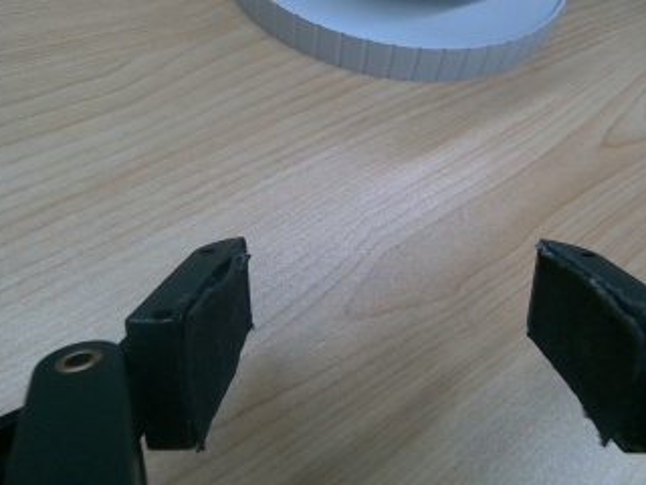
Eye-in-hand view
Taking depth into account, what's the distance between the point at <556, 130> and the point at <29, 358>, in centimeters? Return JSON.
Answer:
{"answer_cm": 19.4}
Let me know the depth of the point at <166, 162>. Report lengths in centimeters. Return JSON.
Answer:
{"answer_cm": 15.0}
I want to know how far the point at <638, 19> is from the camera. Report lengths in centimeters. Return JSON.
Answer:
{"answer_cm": 21.7}
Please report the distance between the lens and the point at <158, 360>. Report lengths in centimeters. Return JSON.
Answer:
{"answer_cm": 6.9}
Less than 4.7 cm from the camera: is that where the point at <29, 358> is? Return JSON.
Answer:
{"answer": false}
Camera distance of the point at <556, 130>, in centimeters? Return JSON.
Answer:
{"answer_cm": 17.2}
